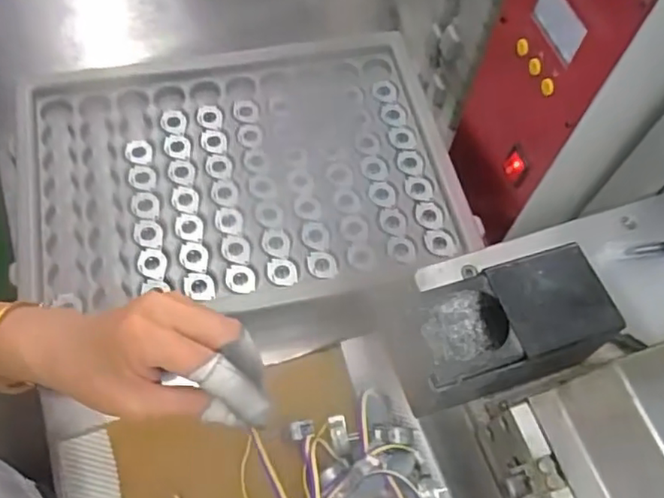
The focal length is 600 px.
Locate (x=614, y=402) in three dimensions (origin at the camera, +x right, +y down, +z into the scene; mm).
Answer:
(134, 73, 287)

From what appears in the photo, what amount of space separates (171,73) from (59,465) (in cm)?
38.0

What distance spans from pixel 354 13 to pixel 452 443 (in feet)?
2.227

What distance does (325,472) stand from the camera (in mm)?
427

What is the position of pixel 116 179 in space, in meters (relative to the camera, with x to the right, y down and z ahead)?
(-0.201, -0.064, 0.555)

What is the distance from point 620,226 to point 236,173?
331 millimetres

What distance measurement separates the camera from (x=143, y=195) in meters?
0.548

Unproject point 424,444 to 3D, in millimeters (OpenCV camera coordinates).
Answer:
(68, 145, 443)

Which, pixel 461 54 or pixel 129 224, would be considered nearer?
pixel 129 224

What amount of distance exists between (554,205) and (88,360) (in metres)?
0.380

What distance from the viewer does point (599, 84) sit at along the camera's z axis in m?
0.394

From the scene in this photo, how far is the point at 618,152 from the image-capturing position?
454mm

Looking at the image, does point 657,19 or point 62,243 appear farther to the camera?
point 62,243

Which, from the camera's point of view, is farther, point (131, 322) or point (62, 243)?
point (62, 243)

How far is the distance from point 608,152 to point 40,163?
480 mm

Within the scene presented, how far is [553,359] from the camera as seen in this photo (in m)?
0.337

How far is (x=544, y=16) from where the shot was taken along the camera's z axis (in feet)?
1.413

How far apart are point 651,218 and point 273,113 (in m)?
0.359

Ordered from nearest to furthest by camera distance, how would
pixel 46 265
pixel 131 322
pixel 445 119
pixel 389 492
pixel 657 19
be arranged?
pixel 131 322
pixel 657 19
pixel 389 492
pixel 46 265
pixel 445 119

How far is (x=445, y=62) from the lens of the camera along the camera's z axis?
0.649 metres

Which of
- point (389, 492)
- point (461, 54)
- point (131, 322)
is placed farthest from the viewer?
point (461, 54)

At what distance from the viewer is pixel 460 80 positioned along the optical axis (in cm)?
62.3

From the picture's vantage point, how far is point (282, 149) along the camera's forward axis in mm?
593
